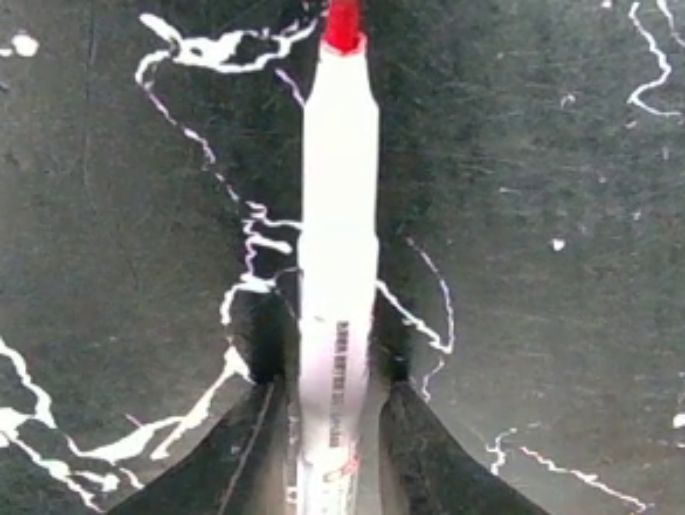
So how far away from us is the surface at column 559, row 352 in this picture?
Answer:
140 mm.
Compute the depth of the surface at column 40, row 452 in camera coordinates.
Answer:
160 mm.
What depth would a depth sensor at the camera report for the surface at column 195, row 225?
Answer:
118 mm.
Tell me which of the surface at column 183, row 289 and the surface at column 337, row 38 is more distant from the lens.
Answer:
The surface at column 183, row 289.
distance from camera to the surface at column 400, row 8?
Answer:
95 mm.
Tell me if the surface at column 443, row 73 is beyond 200 mm from the camera. True or false?
Answer:
False.
